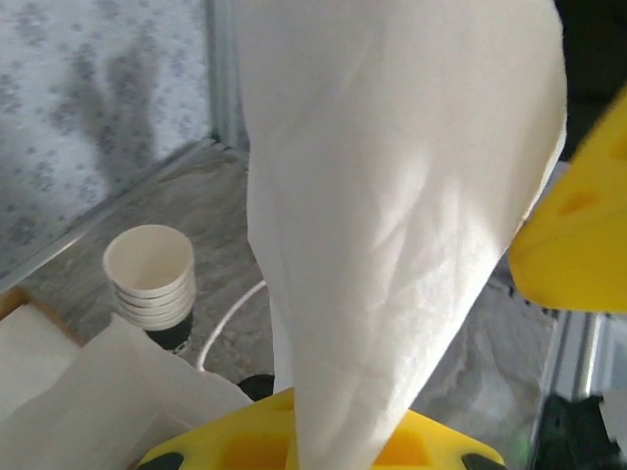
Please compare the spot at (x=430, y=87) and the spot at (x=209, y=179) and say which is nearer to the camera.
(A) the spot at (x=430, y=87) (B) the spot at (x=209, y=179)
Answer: (A) the spot at (x=430, y=87)
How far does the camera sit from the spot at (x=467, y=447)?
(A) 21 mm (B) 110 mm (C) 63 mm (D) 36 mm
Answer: (C) 63 mm
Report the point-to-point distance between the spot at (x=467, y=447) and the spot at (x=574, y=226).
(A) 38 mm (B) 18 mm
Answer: (A) 38 mm
